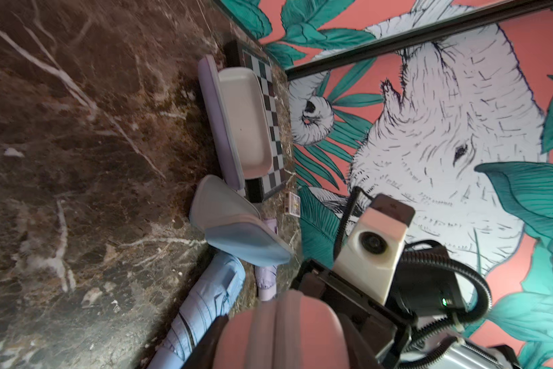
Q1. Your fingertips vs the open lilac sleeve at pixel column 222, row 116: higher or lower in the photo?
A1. lower

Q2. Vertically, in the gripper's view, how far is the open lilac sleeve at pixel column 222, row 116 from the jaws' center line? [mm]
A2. 39 millimetres up

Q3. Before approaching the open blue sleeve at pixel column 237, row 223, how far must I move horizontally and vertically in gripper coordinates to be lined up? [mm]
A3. 48 millimetres to the left; 61 millimetres down

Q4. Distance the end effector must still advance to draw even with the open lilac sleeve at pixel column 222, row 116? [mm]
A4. 255 millimetres

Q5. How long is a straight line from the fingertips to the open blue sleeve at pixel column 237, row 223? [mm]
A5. 183 millimetres

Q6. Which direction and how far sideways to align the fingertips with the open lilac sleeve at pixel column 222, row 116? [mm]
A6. 74 millimetres to the left

